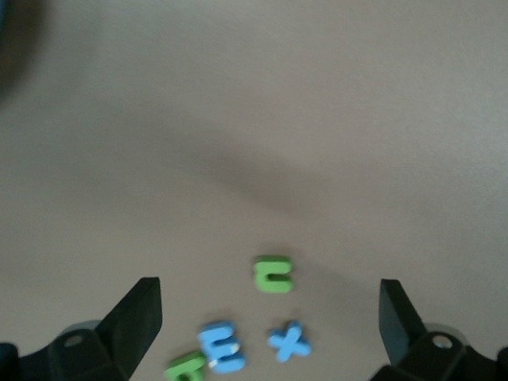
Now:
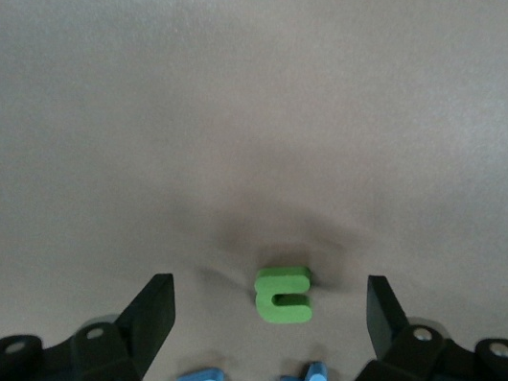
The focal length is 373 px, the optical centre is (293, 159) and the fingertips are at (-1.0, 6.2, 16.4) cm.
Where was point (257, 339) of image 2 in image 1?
[255, 302]
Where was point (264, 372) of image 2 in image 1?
[259, 325]
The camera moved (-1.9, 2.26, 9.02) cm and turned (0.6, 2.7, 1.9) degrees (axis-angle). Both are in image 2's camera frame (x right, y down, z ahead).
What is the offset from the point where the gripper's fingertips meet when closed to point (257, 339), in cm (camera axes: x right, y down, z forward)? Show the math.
Match in image 1: (255, 302)
Lens distortion: small
Without the rotation = (255, 302) rotated by (-0.6, -2.7, -1.9) degrees = (242, 309)
Shift in y = 309 - 339 = -30 px
Pixels from centre = 309 - 159 = 150 px
Depth = (focal length · move down - pixels from centre · move ahead) / shift = (373 · 2.26 - 150 · 9.02) / (-30) = (842.98 - 1353) / (-30) = -510.02 / (-30) = 17.0 cm
Right of the camera = (x - centre x) · depth / focal length = (257 - 293) · 17.0 / 373 = -1.6 cm
Down from the camera = (y - centre y) · depth / focal length = (339 - 159) · 17.0 / 373 = 8.2 cm
From the fingertips = (right, down, depth) - fingertips = (-1.6, 8.2, 17.0) - (-1.0, 6.2, 16.4) = (-0.6, 2.0, 0.6) cm
Between the fingers? no
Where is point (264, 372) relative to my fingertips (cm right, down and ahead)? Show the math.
Match in image 1: (259, 325)
Lens distortion: small
Without the rotation = (259, 325) rotated by (-0.6, -2.7, -1.9) degrees = (247, 332)
Shift in y = 332 - 372 = -40 px
Pixels from centre = 332 - 159 = 173 px
Depth = (focal length · move down - pixels from centre · move ahead) / shift = (373 · 2.26 - 173 · 9.02) / (-40) = (842.98 - 1560.46) / (-40) = -717.48 / (-40) = 17.9 cm
Right of the camera = (x - centre x) · depth / focal length = (264 - 293) · 17.9 / 373 = -1.4 cm
Down from the camera = (y - centre y) · depth / focal length = (372 - 159) · 17.9 / 373 = 10.2 cm
From the fingertips = (right, down, depth) - fingertips = (-1.4, 10.2, 17.9) - (-1.0, 6.2, 16.4) = (-0.4, 4.0, 1.5) cm
Between the fingers? no
